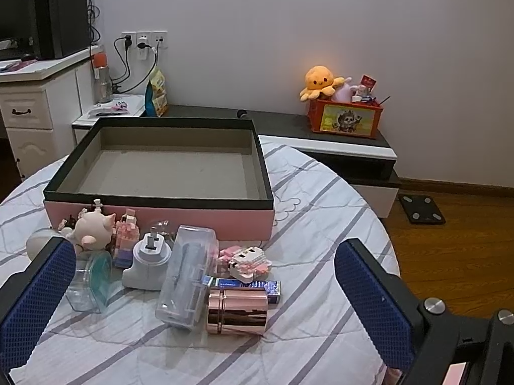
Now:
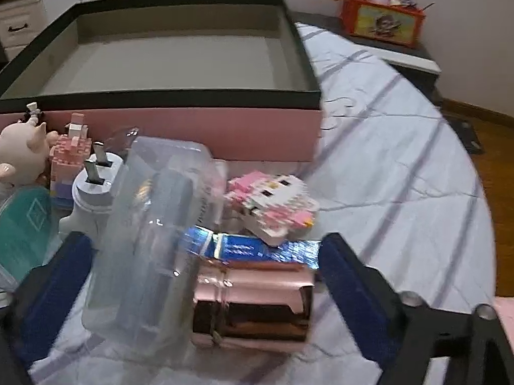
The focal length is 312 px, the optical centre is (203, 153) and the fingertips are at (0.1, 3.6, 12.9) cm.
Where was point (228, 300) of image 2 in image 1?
[225, 307]
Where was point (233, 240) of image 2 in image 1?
[224, 281]
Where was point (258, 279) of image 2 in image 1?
[241, 294]
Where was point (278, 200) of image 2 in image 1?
[248, 259]
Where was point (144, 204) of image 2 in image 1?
[181, 259]
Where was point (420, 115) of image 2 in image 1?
[347, 205]
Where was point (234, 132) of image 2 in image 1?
[221, 223]
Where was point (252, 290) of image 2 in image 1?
[238, 300]
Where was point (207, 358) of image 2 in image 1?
[214, 341]
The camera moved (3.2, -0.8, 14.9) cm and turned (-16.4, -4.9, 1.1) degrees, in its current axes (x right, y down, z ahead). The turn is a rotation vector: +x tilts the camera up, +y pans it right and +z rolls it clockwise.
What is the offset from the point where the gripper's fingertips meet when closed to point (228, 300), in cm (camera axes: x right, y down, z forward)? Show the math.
In image 1: (225, 307)
Lens distortion: too large to triangulate
Depth by eye ≈ 12.0 cm
Right of the camera ≈ 1.0 cm
Down from the camera ≈ 6.2 cm
From the fingertips = (right, down, depth) − fingertips = (1.0, 6.2, 12.0) − (0.1, 3.6, 12.9) = (0.9, 2.6, -0.9) cm
If I closed now, would that point be between the fingertips? no
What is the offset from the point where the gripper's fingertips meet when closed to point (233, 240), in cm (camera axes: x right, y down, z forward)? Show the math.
In image 1: (224, 281)
Lens distortion: too large to triangulate
Depth by eye ≈ 16.8 cm
Right of the camera = (x − centre x) × depth ÷ focal length = (233 − 203) × 16.8 ÷ 312 = 1.6 cm
Down from the camera = (y − centre y) × depth ÷ focal length = (240 − 153) × 16.8 ÷ 312 = 4.7 cm
From the fingertips = (right, down, depth) − fingertips = (1.6, 4.7, 16.8) − (0.1, 3.6, 12.9) = (1.5, 1.1, 3.9) cm
If I closed now, would that point be between the fingertips? no
